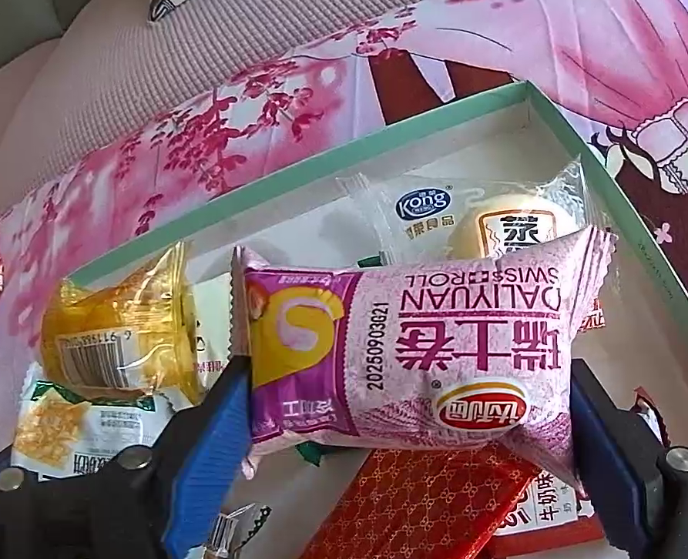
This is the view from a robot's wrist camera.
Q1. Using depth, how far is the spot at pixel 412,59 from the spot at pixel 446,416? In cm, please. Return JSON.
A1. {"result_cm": 25.0}

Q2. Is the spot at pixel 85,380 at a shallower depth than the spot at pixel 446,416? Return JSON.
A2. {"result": false}

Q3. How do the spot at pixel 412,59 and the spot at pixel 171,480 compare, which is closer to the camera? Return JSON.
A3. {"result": "spot at pixel 171,480"}

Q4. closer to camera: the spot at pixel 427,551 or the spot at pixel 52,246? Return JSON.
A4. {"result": "spot at pixel 427,551"}

